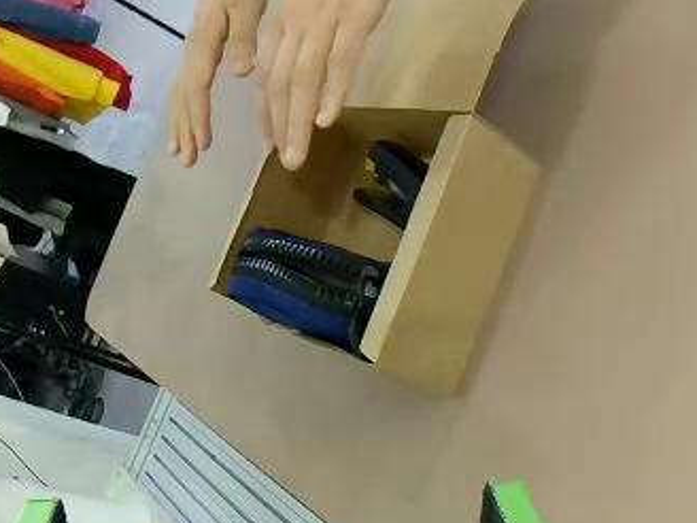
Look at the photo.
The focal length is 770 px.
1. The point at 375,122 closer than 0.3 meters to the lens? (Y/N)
N
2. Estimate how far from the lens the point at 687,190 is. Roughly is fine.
The camera is 46 centimeters from the point at 687,190.
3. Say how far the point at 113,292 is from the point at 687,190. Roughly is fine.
~79 centimeters
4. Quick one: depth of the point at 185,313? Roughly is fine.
About 87 centimeters.
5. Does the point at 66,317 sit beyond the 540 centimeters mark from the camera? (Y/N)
N
